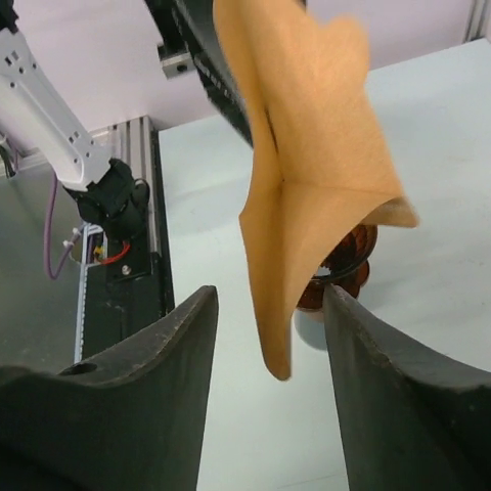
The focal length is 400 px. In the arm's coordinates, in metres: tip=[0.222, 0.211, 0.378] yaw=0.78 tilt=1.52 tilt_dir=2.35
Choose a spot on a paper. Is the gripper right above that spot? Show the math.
Paper: pixel (324, 178)
Spot straight below the gripper: (270, 293)
Error right in the image ≈ 0.023 m
Error up in the image ≈ 0.021 m
Image right, in the arm's axes = (cos(yaw), sin(yaw)) = (cos(0.78), sin(0.78)) = (0.711, 0.703)
Image up, in the arm's axes = (-sin(yaw), cos(yaw)) = (-0.703, 0.711)
Move = error right × image right + error up × image up = 0.023 × (0.711, 0.703) + 0.021 × (-0.703, 0.711) = (0.002, 0.031) m
Target = tip + move = (0.222, 0.211) + (0.002, 0.031) = (0.224, 0.242) m
Distance to move = √(0.002² + 0.031²) = 0.031 m
Lined up (within 0.02 m)? 0.031 ≥ 0.02, so no
